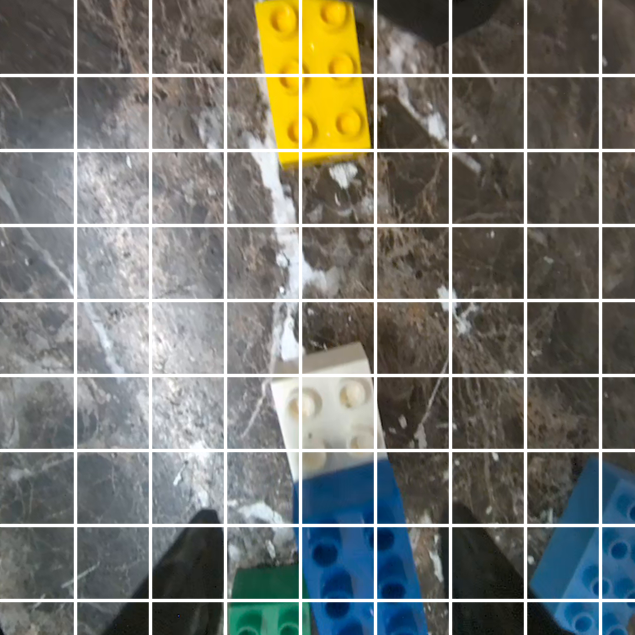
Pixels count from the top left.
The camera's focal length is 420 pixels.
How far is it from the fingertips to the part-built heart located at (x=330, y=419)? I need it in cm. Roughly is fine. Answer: 4 centimetres
